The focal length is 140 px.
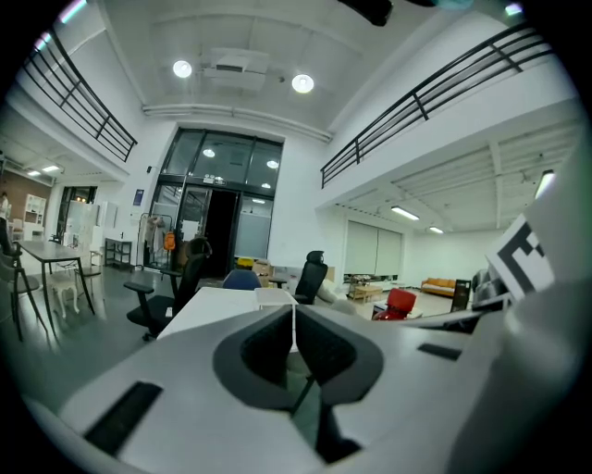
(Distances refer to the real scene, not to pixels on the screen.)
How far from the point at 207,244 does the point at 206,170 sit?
11.537 feet

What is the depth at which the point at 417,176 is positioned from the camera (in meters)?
1.95

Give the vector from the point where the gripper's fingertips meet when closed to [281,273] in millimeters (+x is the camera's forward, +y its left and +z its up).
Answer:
(3105, 336, -807)

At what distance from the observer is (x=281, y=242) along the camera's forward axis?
367.8 cm

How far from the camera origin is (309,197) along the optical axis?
3.99m

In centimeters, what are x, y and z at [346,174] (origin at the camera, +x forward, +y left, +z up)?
(271.4, -107.5, 132.6)

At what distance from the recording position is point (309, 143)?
4078mm

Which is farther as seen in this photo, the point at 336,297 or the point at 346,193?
the point at 336,297

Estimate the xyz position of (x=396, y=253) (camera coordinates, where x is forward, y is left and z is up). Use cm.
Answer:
(533.0, -441.4, -70.7)

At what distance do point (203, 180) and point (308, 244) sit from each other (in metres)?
3.38

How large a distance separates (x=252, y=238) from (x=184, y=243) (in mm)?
1812

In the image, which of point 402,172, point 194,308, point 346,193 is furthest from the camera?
point 346,193

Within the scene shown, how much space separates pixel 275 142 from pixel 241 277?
4369 mm

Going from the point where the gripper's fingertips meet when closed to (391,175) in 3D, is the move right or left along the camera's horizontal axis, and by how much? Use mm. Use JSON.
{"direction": "right", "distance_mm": 1438}

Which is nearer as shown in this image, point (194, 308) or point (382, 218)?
point (194, 308)

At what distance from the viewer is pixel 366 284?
409.5cm

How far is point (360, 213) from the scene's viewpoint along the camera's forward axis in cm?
459.7

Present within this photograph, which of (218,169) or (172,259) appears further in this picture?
(218,169)

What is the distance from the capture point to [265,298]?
729 mm

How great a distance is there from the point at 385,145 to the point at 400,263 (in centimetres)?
564.9

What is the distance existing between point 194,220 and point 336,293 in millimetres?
4184

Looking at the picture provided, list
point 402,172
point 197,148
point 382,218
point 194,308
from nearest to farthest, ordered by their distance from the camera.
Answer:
point 194,308 → point 402,172 → point 197,148 → point 382,218

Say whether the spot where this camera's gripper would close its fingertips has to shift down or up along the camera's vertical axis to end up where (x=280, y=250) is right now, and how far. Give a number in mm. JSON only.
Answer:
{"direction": "down", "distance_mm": 300}

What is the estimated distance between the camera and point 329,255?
13.471 feet

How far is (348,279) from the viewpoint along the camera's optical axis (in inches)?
174.49

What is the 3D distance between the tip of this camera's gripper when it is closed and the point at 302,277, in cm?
175.0

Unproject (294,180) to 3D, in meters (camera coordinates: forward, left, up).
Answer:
(3.879, 0.028, 1.657)
